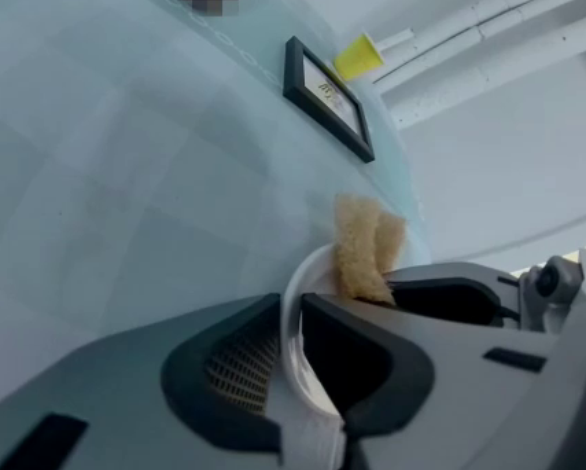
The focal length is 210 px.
<question>The white plate near (x=294, y=282) is how far from the surface at (x=151, y=246)? Give it in millimeters. Roughly is fine.</question>
<answer>About 79 mm</answer>
<question>Which of the white plate near (x=294, y=282) and the surface at (x=365, y=22) is at the front, depth-wise?</question>
<answer>The white plate near (x=294, y=282)</answer>
<question>What's the camera depth reading for the surface at (x=282, y=227)? Give it in millimeters. Roughly is fine.</question>
<answer>About 130 mm</answer>
